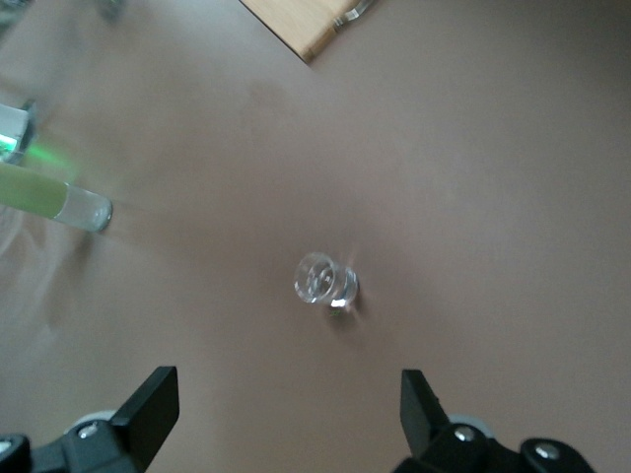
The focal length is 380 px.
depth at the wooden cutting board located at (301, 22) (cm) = 56
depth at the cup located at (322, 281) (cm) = 43
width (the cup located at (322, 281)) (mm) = 52
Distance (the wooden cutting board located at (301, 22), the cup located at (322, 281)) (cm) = 40
